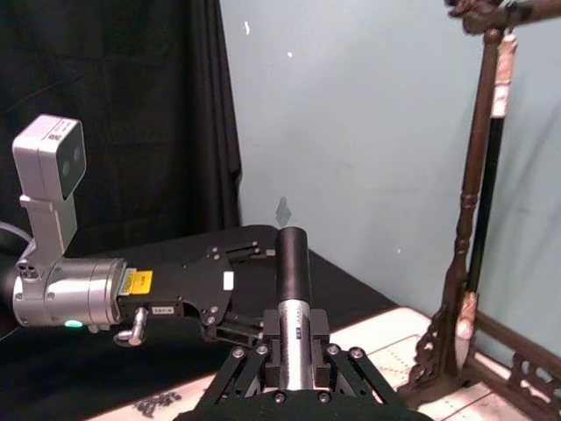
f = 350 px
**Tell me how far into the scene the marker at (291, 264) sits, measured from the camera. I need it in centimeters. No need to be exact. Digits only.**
17

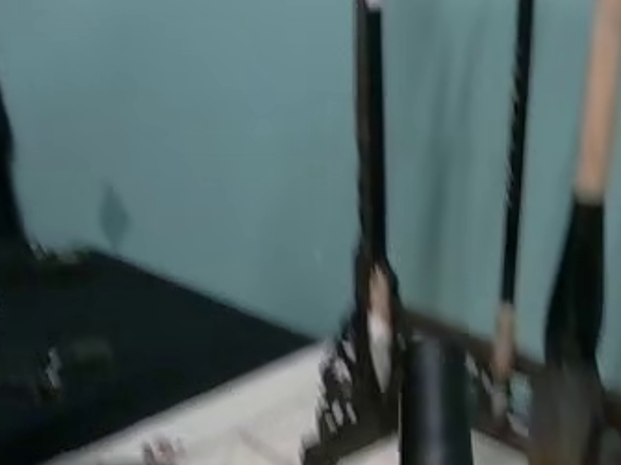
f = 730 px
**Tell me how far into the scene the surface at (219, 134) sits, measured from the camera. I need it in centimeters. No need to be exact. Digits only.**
68

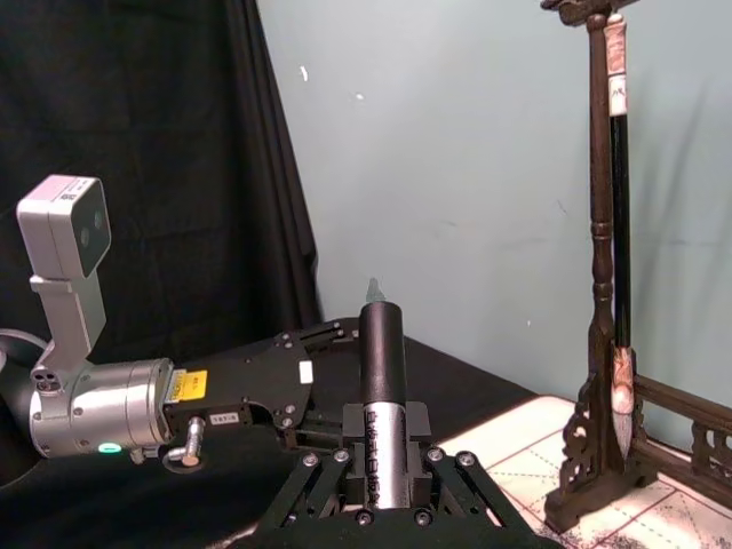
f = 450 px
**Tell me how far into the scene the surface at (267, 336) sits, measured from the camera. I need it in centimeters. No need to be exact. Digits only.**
98

